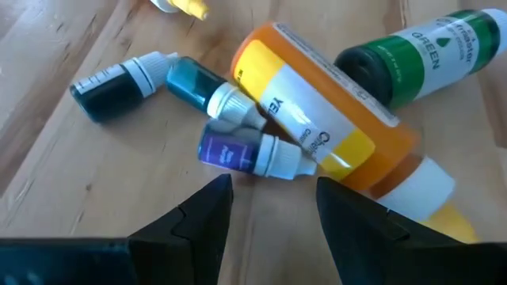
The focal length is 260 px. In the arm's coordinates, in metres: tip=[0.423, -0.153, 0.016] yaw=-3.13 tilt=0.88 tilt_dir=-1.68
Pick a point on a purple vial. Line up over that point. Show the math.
Purple vial: pixel (247, 154)
Where the gripper would land: (278, 189)
Offset right in the picture ≈ -0.015 m
Offset up in the picture ≈ 0.008 m
Picture right, in the arm's axes = (cos(yaw), sin(yaw)) = (cos(-3.13), sin(-3.13)) = (-1.000, -0.012)
Picture up, in the arm's axes = (-sin(yaw), cos(yaw)) = (0.012, -1.000)
Move = offset right * picture right + offset up * picture up = -0.015 * (-1.000, -0.012) + 0.008 * (0.012, -1.000) = (0.015, -0.008) m
Goal = tip + move = (0.423, -0.153) + (0.015, -0.008) = (0.438, -0.161) m
Length of the move = sqrt(0.015^2 + (-0.008)^2) = 0.017 m
Lined up before moving (within 0.02 m)? 0.017 < 0.02, so yes
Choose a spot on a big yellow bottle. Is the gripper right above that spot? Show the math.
Big yellow bottle: pixel (333, 137)
Where the gripper would land: (278, 189)
Offset right in the picture ≈ 0.015 m
Offset up in the picture ≈ 0.010 m
Picture right, in the arm's axes = (cos(yaw), sin(yaw)) = (cos(-3.13), sin(-3.13)) = (-1.000, -0.012)
Picture up, in the arm's axes = (-sin(yaw), cos(yaw)) = (0.012, -1.000)
Move = offset right * picture right + offset up * picture up = 0.015 * (-1.000, -0.012) + 0.010 * (0.012, -1.000) = (-0.015, -0.010) m
Goal = tip + move = (0.423, -0.153) + (-0.015, -0.010) = (0.408, -0.163) m
Length of the move = sqrt((-0.015)^2 + (-0.010)^2) = 0.018 m
Lined up (within 0.02 m)? 0.018 < 0.02, so yes
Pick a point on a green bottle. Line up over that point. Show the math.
Green bottle: pixel (419, 54)
Where the gripper would land: (278, 189)
Offset right in the picture ≈ 0.057 m
Offset up in the picture ≈ 0.050 m
Picture right, in the arm's axes = (cos(yaw), sin(yaw)) = (cos(-3.13), sin(-3.13)) = (-1.000, -0.012)
Picture up, in the arm's axes = (-sin(yaw), cos(yaw)) = (0.012, -1.000)
Move = offset right * picture right + offset up * picture up = 0.057 * (-1.000, -0.012) + 0.050 * (0.012, -1.000) = (-0.056, -0.051) m
Goal = tip + move = (0.423, -0.153) + (-0.056, -0.051) = (0.367, -0.204) m
Length of the move = sqrt((-0.056)^2 + (-0.051)^2) = 0.076 m
Lined up before moving (within 0.02 m)? 0.076 >= 0.02, so no
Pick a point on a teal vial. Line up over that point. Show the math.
Teal vial: pixel (200, 85)
Where the gripper would land: (278, 189)
Offset right in the picture ≈ -0.037 m
Offset up in the picture ≈ 0.040 m
Picture right, in the arm's axes = (cos(yaw), sin(yaw)) = (cos(-3.13), sin(-3.13)) = (-1.000, -0.012)
Picture up, in the arm's axes = (-sin(yaw), cos(yaw)) = (0.012, -1.000)
Move = offset right * picture right + offset up * picture up = -0.037 * (-1.000, -0.012) + 0.040 * (0.012, -1.000) = (0.037, -0.040) m
Goal = tip + move = (0.423, -0.153) + (0.037, -0.040) = (0.460, -0.193) m
Length of the move = sqrt(0.037^2 + (-0.040)^2) = 0.054 m
Lined up before moving (within 0.02 m)? 0.054 >= 0.02, so no
